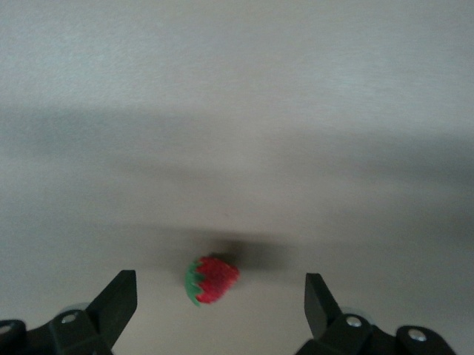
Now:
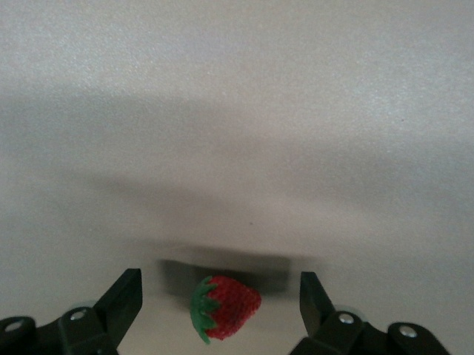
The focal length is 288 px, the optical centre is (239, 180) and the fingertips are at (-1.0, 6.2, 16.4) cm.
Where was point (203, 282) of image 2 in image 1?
[191, 261]
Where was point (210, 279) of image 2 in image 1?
[198, 259]
